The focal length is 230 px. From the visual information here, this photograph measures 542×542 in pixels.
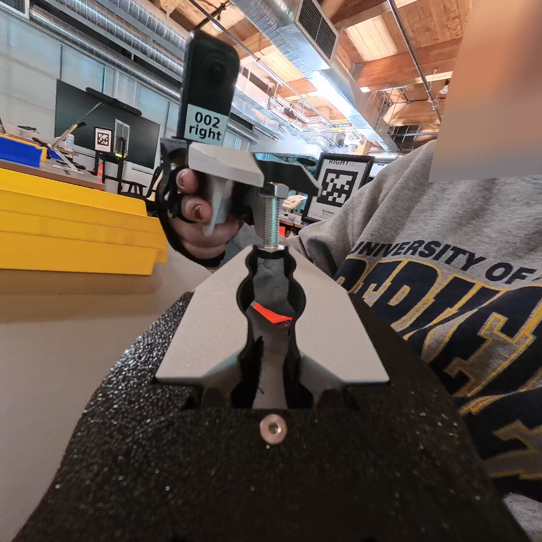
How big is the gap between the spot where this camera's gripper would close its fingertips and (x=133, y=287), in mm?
283

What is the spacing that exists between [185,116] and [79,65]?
23.894 ft

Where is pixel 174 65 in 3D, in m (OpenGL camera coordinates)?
(-1.807, 3.861, -4.275)

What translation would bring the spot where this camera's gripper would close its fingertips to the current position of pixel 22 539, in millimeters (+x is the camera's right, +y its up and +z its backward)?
(-43, -61, 113)

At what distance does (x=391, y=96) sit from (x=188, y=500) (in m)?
5.745

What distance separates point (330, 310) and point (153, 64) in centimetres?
621.4

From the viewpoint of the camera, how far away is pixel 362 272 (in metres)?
0.306

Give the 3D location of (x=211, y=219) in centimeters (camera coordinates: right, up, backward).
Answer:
(-4.1, 3.5, -15.5)

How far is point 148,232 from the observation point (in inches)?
14.02

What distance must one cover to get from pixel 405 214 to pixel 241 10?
3310mm

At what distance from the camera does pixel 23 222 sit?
27.7 cm

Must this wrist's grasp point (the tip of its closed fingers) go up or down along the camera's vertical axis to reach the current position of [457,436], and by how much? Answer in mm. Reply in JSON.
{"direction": "down", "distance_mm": 53}

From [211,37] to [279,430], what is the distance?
0.858 ft

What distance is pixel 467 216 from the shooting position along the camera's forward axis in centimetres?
24.1

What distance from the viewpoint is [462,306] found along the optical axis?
8.27 inches

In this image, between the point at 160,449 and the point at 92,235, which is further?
the point at 92,235

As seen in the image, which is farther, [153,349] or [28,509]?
[28,509]

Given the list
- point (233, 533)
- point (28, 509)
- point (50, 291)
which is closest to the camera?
point (233, 533)

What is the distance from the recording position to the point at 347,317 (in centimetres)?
8.3

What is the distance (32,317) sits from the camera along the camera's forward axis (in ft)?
0.744

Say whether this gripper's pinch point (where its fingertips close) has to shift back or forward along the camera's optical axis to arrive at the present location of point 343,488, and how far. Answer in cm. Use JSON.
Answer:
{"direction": "back", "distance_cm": 11.0}

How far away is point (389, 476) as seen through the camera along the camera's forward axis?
0.142ft

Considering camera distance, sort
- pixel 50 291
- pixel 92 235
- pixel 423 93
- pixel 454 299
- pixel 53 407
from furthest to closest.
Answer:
pixel 423 93 → pixel 92 235 → pixel 50 291 → pixel 454 299 → pixel 53 407

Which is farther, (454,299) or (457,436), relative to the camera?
(454,299)

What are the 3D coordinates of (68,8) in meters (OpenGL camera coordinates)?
(-3.021, 3.915, -3.396)

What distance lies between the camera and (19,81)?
14.178 feet

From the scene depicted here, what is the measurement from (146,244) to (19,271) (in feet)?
0.494
